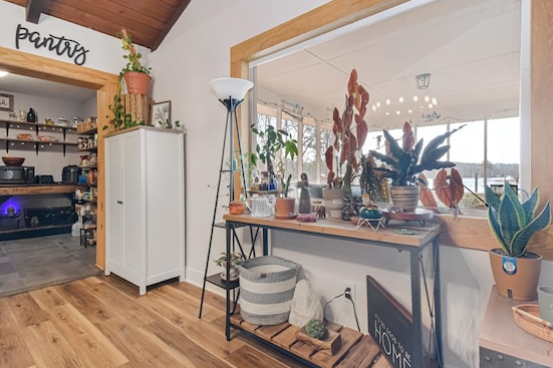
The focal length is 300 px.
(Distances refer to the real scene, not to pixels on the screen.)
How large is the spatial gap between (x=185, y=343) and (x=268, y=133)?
1524 mm

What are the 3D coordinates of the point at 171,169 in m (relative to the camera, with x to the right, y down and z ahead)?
(-1.07, -0.14, 3.03)

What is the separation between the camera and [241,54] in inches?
99.0

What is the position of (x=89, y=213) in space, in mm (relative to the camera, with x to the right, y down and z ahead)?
(-2873, 445, 4583)

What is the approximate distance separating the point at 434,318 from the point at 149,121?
3285 millimetres

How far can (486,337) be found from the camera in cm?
97

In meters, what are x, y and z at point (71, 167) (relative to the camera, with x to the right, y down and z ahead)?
(-3.80, -0.30, 5.51)

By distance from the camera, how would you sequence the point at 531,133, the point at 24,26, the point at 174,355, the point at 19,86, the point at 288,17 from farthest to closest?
the point at 19,86 > the point at 24,26 > the point at 288,17 > the point at 174,355 > the point at 531,133

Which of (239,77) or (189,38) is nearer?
(239,77)

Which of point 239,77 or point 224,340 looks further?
point 239,77

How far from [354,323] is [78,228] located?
5260 millimetres

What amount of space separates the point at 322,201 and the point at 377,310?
74 cm

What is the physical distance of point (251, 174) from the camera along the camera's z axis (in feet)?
7.78

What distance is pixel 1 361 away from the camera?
1.78 meters

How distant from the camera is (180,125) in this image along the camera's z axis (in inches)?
124

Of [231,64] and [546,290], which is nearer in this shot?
[546,290]

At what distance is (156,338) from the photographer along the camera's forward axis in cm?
205

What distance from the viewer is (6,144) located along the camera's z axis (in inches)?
207

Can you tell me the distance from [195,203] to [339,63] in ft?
6.22

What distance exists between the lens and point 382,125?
1.87 m

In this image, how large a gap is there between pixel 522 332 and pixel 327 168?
51.0 inches

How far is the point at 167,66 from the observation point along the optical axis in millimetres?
3342

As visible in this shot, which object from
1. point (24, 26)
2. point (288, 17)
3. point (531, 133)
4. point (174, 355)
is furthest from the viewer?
point (24, 26)
